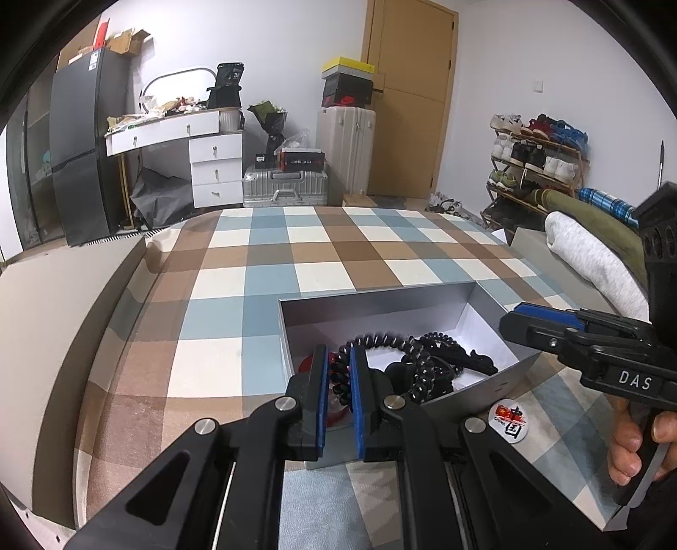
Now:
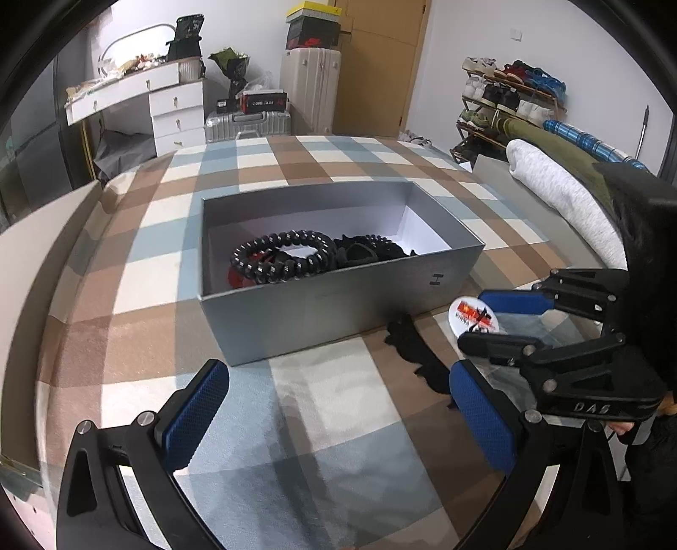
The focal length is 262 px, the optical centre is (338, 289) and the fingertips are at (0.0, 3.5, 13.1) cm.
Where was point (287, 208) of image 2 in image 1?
[359, 311]
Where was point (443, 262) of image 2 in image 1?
[510, 373]
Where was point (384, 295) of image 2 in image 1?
[459, 406]
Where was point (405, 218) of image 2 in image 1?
[465, 314]
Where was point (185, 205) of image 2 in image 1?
[239, 281]
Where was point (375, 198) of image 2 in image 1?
[439, 298]
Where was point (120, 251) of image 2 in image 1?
[170, 323]
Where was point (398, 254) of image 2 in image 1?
[463, 358]
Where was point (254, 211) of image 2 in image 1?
[329, 313]
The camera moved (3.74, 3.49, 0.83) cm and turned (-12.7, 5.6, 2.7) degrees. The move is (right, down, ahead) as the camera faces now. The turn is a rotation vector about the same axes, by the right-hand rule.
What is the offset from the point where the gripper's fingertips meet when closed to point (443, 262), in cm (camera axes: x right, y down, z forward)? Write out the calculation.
Match in image 1: (510, 373)
Lens distortion: too large to triangulate
Estimated depth ≈ 15.7 cm
Right of the camera ≈ 6.7 cm
Down from the camera ≈ -1.7 cm
From the fingertips = (right, down, depth) − fingertips = (6.7, -1.7, 15.7) − (0.0, 3.5, 13.1) = (6.7, -5.2, 2.6) cm
Is that point where the fingertips would close? no
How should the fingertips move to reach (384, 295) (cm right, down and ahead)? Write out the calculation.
Match in image 1: (459, 406)
Lens distortion: too large to triangulate
Estimated depth ≈ 15.5 cm
Right of the camera = (x − centre x) × depth / focal length = (384 − 338) × 15.5 / 262 = 2.7 cm
Down from the camera = (y − centre y) × depth / focal length = (295 − 289) × 15.5 / 262 = 0.4 cm
From the fingertips = (right, down, depth) − fingertips = (2.7, 0.4, 15.5) − (0.0, 3.5, 13.1) = (2.7, -3.1, 2.4) cm
Is that point where the fingertips would close? no
